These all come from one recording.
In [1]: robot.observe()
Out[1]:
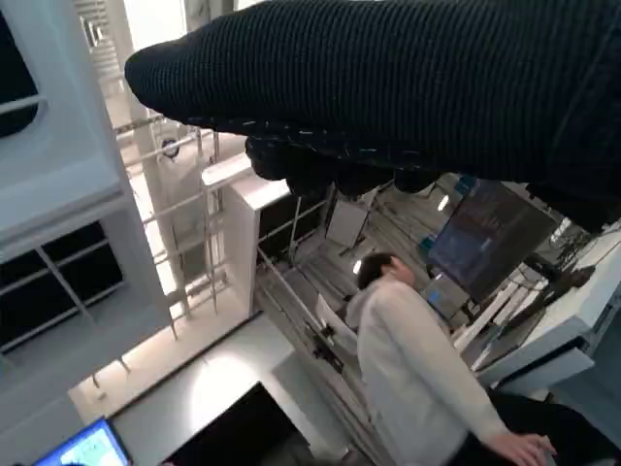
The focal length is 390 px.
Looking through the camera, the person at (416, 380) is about 894 millimeters away.
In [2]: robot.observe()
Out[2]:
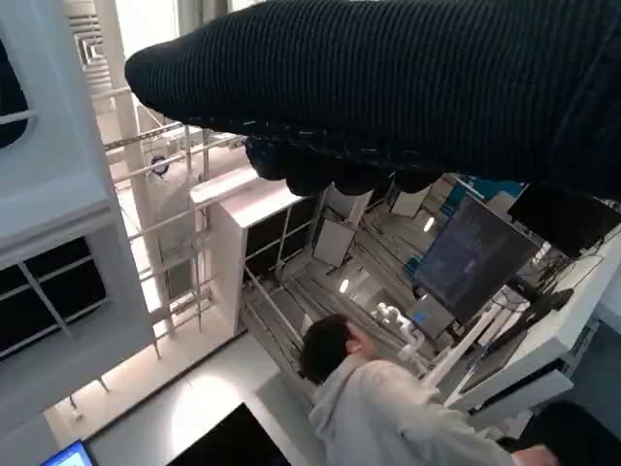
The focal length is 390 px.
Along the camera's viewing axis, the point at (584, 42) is 47 millimeters out.
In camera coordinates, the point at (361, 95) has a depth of 62 millimeters.
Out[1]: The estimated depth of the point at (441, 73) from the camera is 60 millimeters.
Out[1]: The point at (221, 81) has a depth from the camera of 77 millimeters.
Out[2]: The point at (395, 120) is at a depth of 61 millimeters.
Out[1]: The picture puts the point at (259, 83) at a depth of 74 millimeters.
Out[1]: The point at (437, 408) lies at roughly 868 millimeters from the camera.
